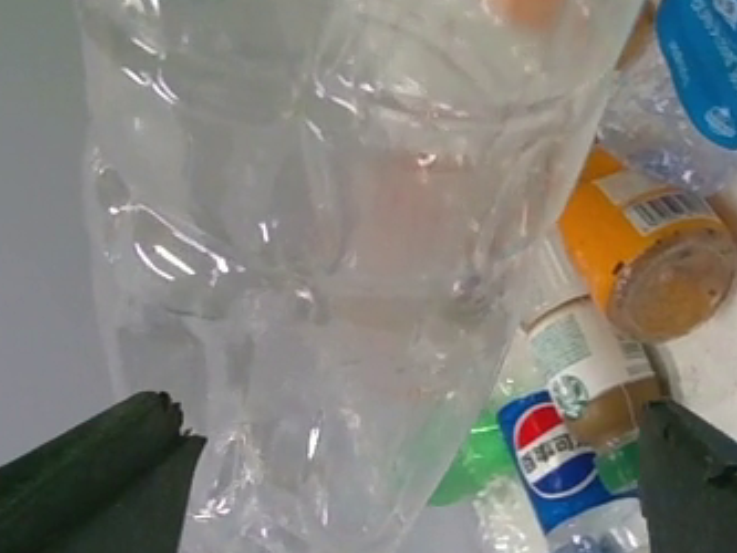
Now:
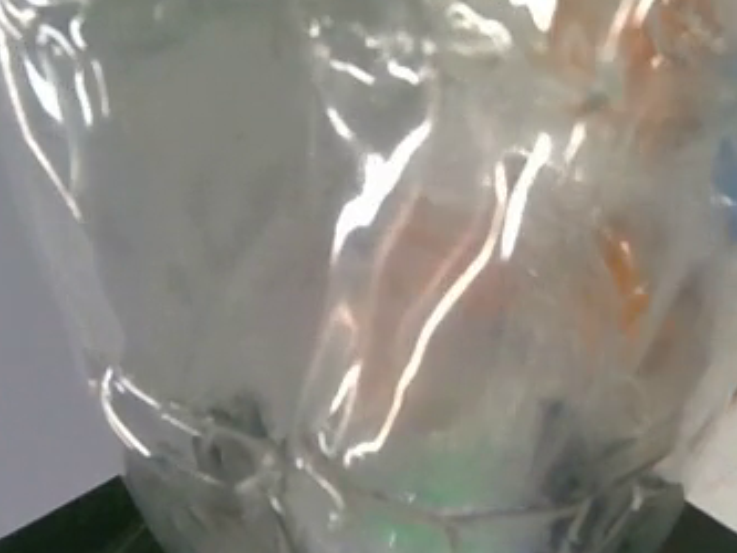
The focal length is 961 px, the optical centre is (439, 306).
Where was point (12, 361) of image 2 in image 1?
[18, 411]
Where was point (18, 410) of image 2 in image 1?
hidden
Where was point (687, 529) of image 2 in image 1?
on the gripper
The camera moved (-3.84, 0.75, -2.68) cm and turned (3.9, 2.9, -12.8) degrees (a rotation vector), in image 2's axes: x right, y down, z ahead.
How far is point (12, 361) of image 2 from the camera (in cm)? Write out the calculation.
In image 1: (18, 411)
Lens distortion: small
Corrected for the turn = (18, 411) rotated by (-3.9, -2.9, 12.8) degrees = (-65, 376)
Shift in x = -65 - 12 = -77 px
Pixels from centre = -65 - 439 = -504 px
Depth = (focal length * move right - pixels from centre * move ahead) / shift = (961 * (-3.84) - (-504) * (-2.68)) / (-77) = (-3690.24 - 1350.72) / (-77) = -5040.96 / (-77) = 65.5 cm
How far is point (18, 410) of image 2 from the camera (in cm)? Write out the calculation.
In image 1: hidden, so can't triangulate
Depth by eye: about 66.0 cm
